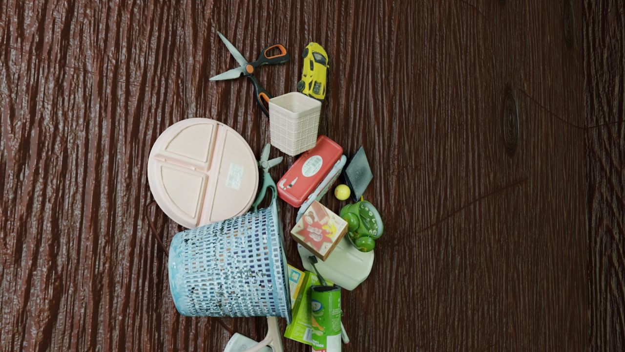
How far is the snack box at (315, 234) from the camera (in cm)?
101.9
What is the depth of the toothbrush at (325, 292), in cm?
107.1
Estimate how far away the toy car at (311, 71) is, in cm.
109.7
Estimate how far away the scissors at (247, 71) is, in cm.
99.2
